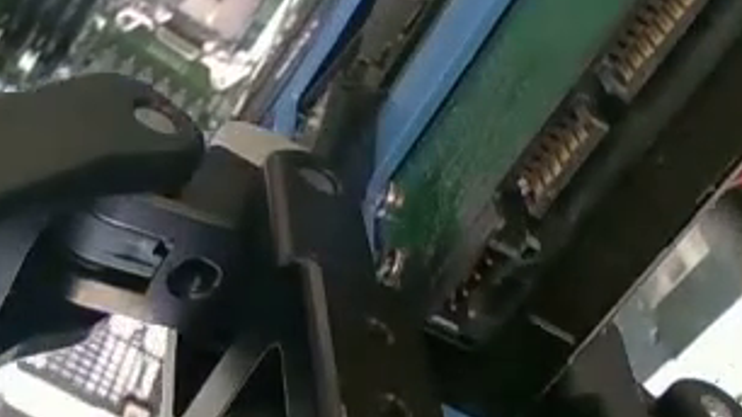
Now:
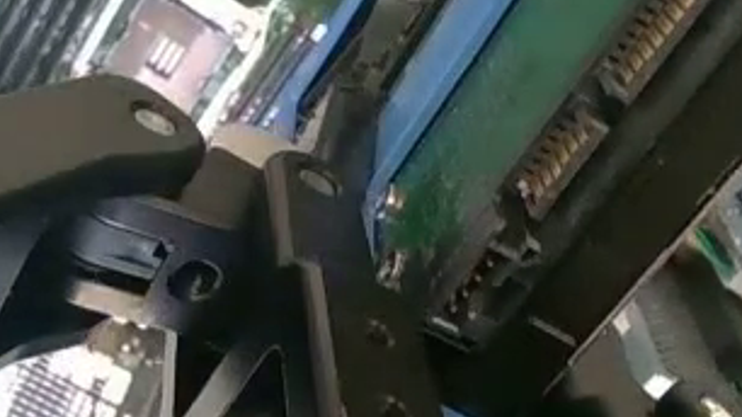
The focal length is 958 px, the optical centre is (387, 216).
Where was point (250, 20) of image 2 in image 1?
out of view
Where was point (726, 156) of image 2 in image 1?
on the gripper
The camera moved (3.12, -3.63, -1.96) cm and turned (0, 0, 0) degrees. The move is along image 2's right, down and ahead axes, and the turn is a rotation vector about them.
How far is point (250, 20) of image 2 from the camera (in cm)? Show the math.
Match in image 1: out of view, so can't triangulate
Estimated depth ≈ 48.1 cm
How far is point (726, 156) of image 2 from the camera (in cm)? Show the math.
Match in image 1: it moves with the camera, so can't triangulate
Estimated depth ≈ 9.6 cm
